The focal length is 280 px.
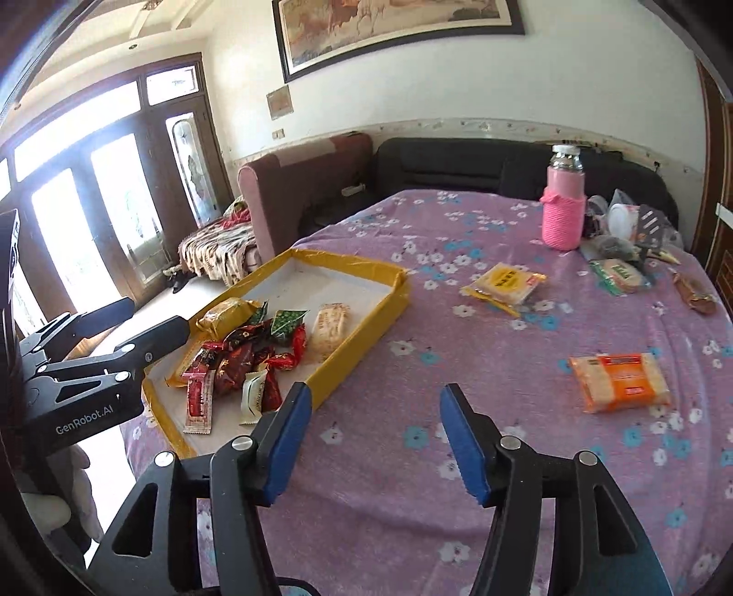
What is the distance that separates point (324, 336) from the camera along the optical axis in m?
0.316

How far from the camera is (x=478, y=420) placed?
0.087m

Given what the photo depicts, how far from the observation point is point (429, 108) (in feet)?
4.755

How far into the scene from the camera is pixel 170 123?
191.6 centimetres

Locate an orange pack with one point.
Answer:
(620,380)

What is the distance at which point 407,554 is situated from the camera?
141 millimetres

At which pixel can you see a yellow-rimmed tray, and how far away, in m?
(357,353), 0.283 m

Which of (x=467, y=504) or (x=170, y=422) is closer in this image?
(x=467, y=504)

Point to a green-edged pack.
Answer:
(618, 275)

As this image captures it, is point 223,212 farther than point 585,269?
Yes

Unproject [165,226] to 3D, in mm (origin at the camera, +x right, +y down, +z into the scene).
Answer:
(-2266, -967, 2338)

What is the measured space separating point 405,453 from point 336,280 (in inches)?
11.12

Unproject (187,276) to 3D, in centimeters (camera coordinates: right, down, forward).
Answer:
(-192.8, -40.7, 243.1)

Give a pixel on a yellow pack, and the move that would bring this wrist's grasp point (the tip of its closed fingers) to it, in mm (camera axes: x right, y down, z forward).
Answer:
(504, 279), offset (170, -83, 212)

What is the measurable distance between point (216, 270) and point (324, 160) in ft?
3.919

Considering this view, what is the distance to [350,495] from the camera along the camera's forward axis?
0.183 meters

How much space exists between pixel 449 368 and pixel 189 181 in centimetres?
344.1

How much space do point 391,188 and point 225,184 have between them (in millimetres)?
2383

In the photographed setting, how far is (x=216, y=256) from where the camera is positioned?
6.058 feet

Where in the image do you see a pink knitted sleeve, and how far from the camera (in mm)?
(563,215), 379 mm

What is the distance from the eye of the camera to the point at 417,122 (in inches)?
60.69

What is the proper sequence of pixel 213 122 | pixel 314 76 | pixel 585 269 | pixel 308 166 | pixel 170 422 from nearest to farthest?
pixel 170 422 < pixel 585 269 < pixel 308 166 < pixel 314 76 < pixel 213 122
